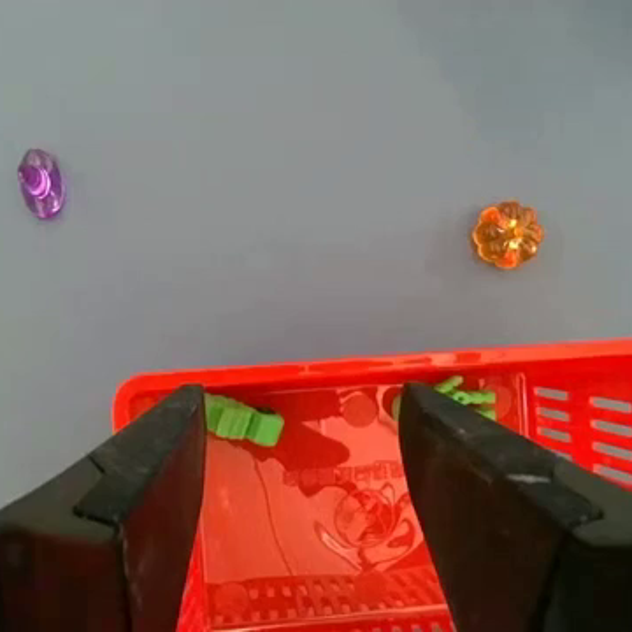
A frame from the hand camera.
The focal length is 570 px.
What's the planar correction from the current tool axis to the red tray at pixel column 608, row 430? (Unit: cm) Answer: Right by 9.9cm, down by 4.0cm
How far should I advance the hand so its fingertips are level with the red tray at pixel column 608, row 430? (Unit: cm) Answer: ~5.6cm
